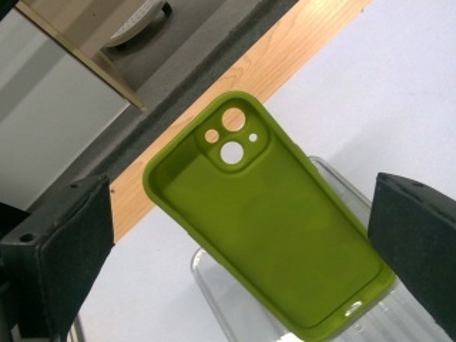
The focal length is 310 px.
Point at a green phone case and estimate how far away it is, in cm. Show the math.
Location: (255, 207)
Opposite edges: (225, 266), (319, 177)
Apparent size = √((319 − 225)² + (266 − 177)²) = 129 px
Physical size ≈ 7.3 cm
Depth = focal length × physical size ÷ apparent size = 310 × 7.3 ÷ 129 = 17.5 cm
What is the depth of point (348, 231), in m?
0.181
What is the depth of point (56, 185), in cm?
143.9
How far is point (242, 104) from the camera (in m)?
0.161
